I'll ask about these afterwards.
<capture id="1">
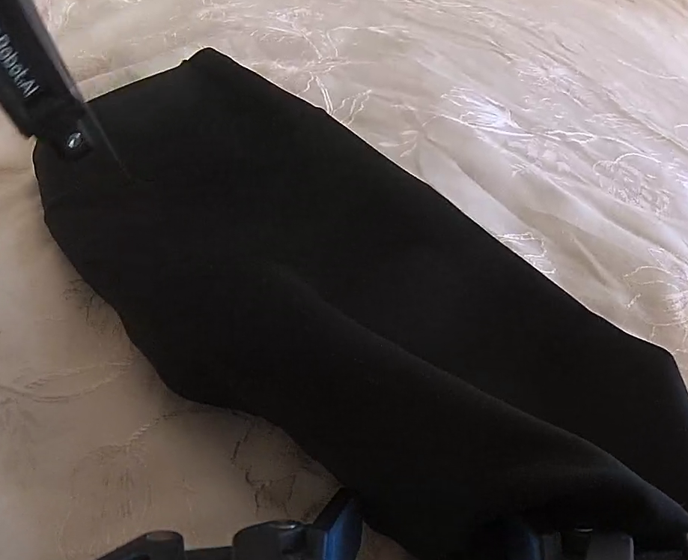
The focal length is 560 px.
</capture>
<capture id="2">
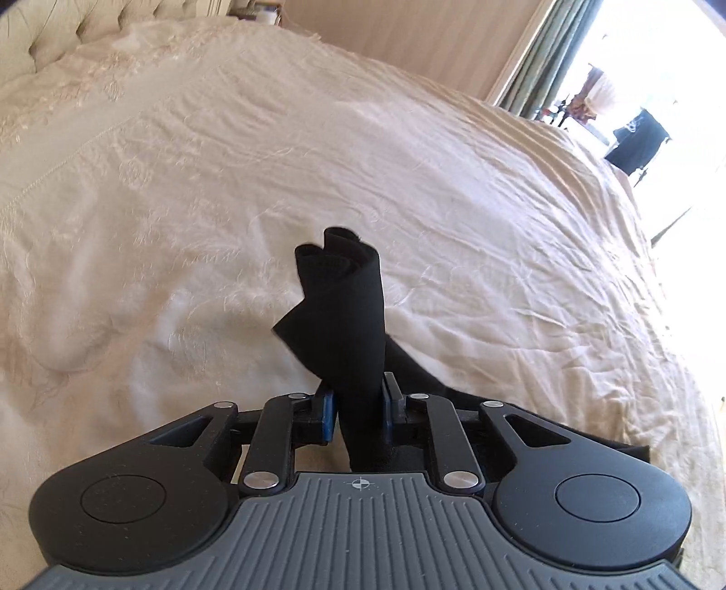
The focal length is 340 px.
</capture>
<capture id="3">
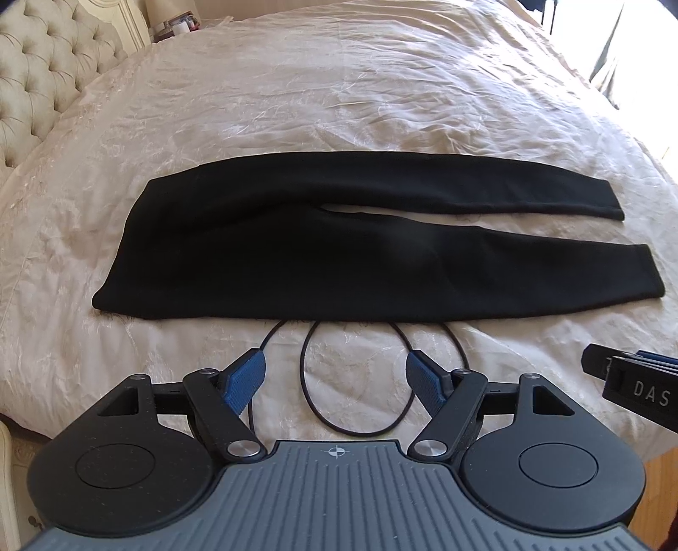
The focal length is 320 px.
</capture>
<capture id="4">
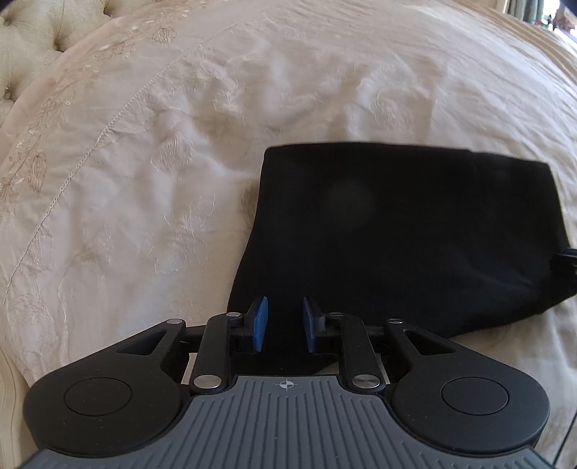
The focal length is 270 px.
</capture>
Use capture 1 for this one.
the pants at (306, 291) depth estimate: 18.2 cm
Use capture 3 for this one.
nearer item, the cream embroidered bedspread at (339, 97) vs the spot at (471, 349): the spot at (471, 349)
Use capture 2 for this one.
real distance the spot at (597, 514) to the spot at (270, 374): 26.0 cm
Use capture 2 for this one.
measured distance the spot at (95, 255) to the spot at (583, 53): 286.3 cm
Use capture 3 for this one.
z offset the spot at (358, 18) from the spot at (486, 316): 60.8 cm
